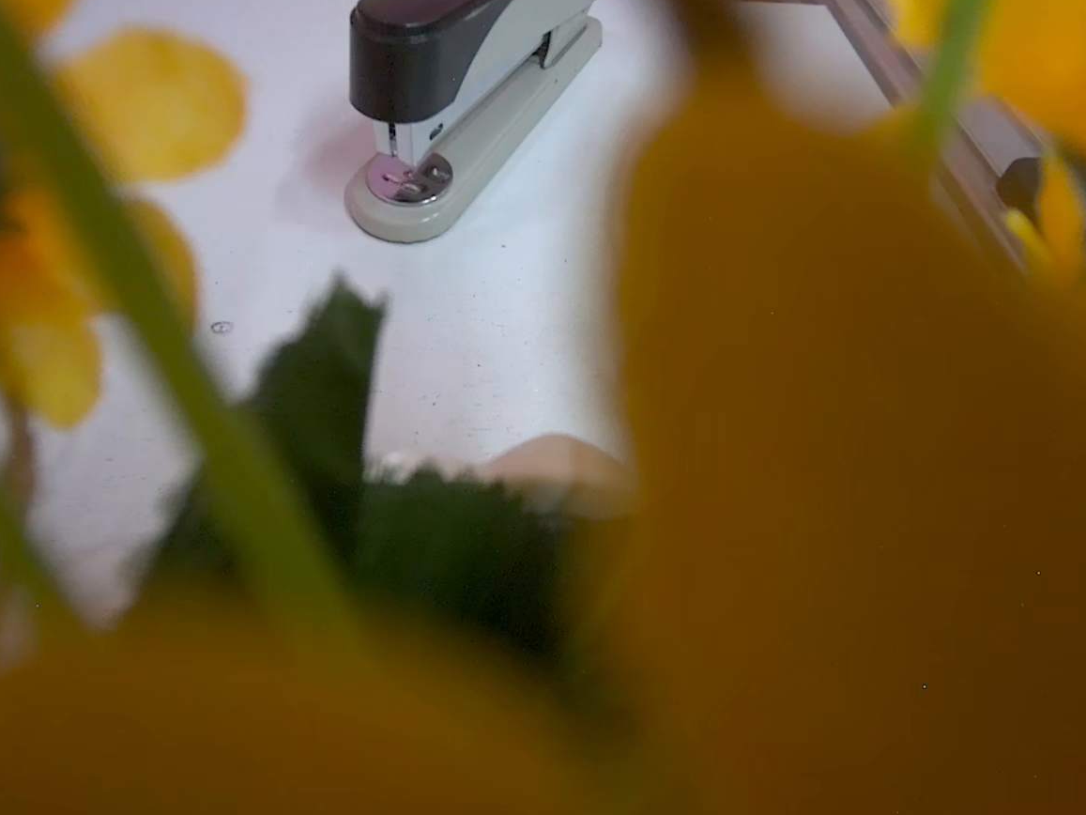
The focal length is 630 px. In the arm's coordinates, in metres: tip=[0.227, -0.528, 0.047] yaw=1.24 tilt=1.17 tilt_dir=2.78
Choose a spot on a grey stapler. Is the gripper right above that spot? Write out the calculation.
Grey stapler: pixel (466, 95)
Going straight down, the gripper lands at: (502, 765)
Gap right in the picture ≈ -0.014 m
Gap up in the picture ≈ 0.164 m
Picture right, in the arm's axes = (cos(yaw), sin(yaw)) = (cos(1.24), sin(1.24)) = (0.325, 0.946)
Picture up, in the arm's axes = (-sin(yaw), cos(yaw)) = (-0.946, 0.325)
Move = gap right × picture right + gap up × picture up = -0.014 × (0.325, 0.946) + 0.164 × (-0.946, 0.325) = (-0.160, 0.040) m
New position = tip + move = (0.227, -0.528) + (-0.160, 0.040) = (0.067, -0.488) m
Length of the move = √((-0.160)² + 0.040²) = 0.165 m
Lined up (within 0.02 m)? 0.165 ≥ 0.02, so no
